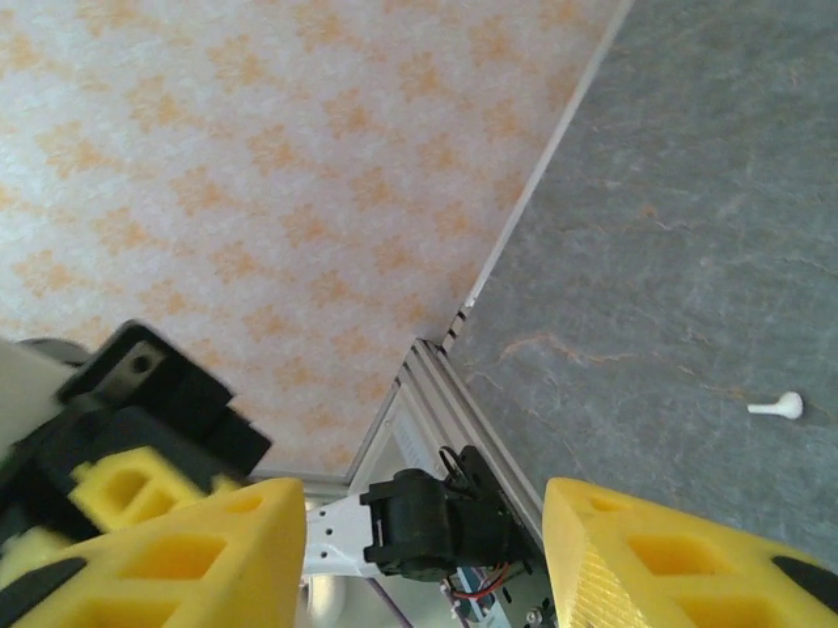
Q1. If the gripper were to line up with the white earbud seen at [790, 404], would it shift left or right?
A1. Right

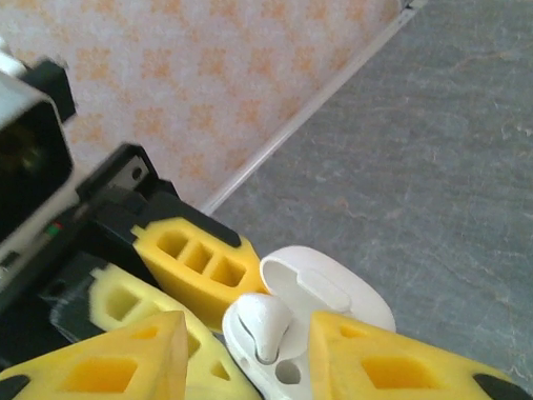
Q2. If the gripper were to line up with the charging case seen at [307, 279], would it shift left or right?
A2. Right

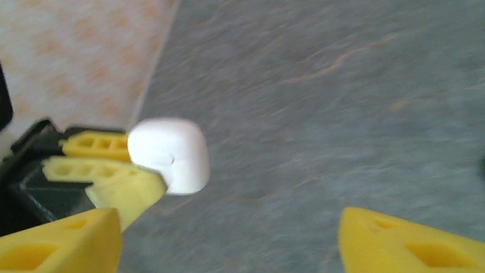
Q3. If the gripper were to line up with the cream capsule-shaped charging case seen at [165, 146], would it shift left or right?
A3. Left

